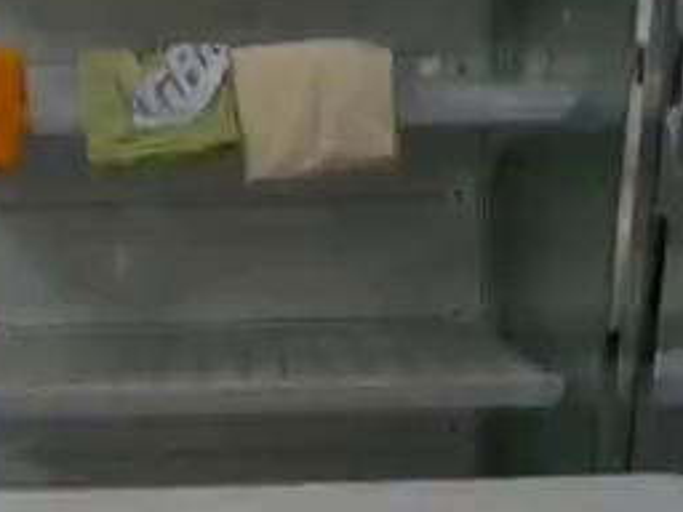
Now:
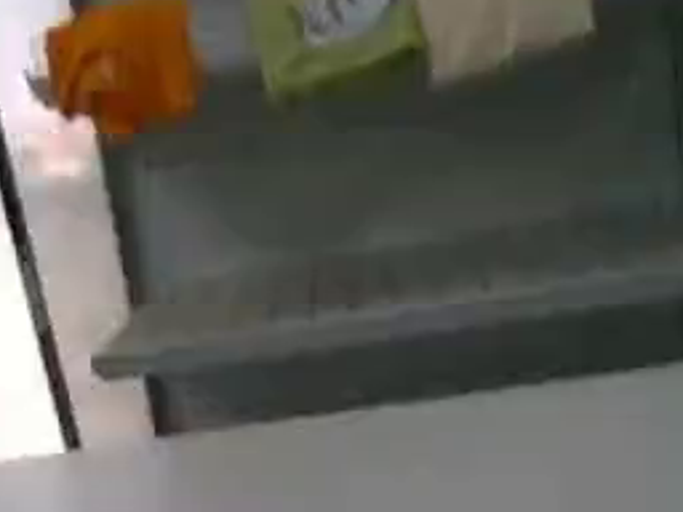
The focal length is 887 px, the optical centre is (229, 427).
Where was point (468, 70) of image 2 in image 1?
[280, 172]
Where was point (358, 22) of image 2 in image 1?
[183, 111]
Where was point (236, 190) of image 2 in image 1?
[68, 246]
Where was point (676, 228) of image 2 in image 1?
[465, 343]
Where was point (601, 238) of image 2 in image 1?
[398, 343]
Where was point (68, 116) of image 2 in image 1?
out of view
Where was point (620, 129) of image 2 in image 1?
[430, 245]
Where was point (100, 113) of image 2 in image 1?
out of view
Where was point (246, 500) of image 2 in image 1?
out of view
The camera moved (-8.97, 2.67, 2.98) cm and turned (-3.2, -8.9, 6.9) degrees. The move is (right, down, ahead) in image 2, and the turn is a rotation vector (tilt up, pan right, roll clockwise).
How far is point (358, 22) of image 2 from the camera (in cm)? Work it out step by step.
Match in image 1: (183, 111)
Lens distortion: small
Corrected for the turn = (183, 111) rotated by (3.2, 8.9, -6.9) degrees = (280, 53)
Shift in x = 280 - 358 = -78 px
Pixels from centre = 280 - 229 = 51 px
Depth = (focal length * move right - pixels from centre * move ahead) / shift = (887 * (-8.97) - 51 * 2.98) / (-78) = (-7956.39 - 151.98) / (-78) = -8108.37 / (-78) = 104.0 cm
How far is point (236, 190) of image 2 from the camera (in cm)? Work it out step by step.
Match in image 1: (68, 246)
Lens distortion: small
Corrected for the turn = (68, 246) rotated by (3.2, 8.9, -6.9) degrees = (183, 210)
Shift in x = 183 - 236 = -53 px
Pixels from centre = 183 - 229 = -46 px
Depth = (focal length * move right - pixels from centre * move ahead) / shift = (887 * (-8.97) - (-46) * 2.98) / (-53) = (-7956.39 - (-137.08)) / (-53) = -7819.31 / (-53) = 147.5 cm
